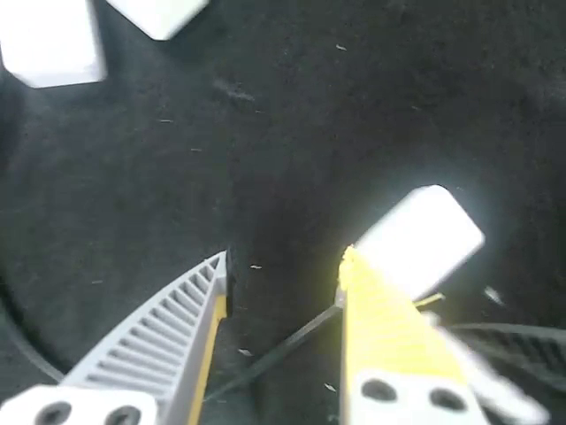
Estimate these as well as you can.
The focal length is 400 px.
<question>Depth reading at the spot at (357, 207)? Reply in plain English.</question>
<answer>Relative to the camera, the spot at (357, 207) sits at a depth of 18.4 centimeters.</answer>
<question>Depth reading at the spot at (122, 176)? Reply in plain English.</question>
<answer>Relative to the camera, the spot at (122, 176) sits at a depth of 17.3 centimeters.</answer>
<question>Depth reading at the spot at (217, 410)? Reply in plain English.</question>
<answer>Relative to the camera, the spot at (217, 410) sits at a depth of 16.5 centimeters.</answer>
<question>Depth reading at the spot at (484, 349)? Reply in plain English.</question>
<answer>Relative to the camera, the spot at (484, 349) sits at a depth of 12.0 centimeters.</answer>
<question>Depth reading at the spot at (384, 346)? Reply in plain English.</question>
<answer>Relative to the camera, the spot at (384, 346) sits at a depth of 8.7 centimeters.</answer>
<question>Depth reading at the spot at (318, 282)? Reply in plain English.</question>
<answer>Relative to the camera, the spot at (318, 282) sits at a depth of 17.7 centimeters.</answer>
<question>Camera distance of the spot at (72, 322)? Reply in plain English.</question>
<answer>From the look of it, the spot at (72, 322) is 16.2 centimeters from the camera.</answer>
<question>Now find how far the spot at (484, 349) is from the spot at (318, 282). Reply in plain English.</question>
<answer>Measured point to point, the spot at (318, 282) and the spot at (484, 349) are 7.2 centimeters apart.</answer>
